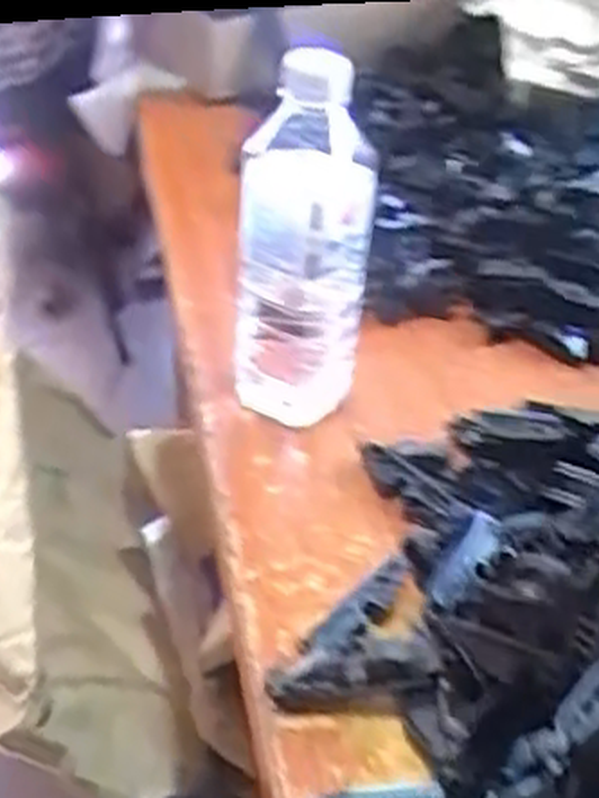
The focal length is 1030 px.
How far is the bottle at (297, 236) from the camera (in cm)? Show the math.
Edges: (313, 47), (299, 428)
True size ≈ 22.1 cm
Size in pixels = √((313 - 299)² + (428 - 47)²) = 381 px
Distance from the camera = focal length · true size / size in pixels = 1030 · 22.1 / 381 = 59.7 cm
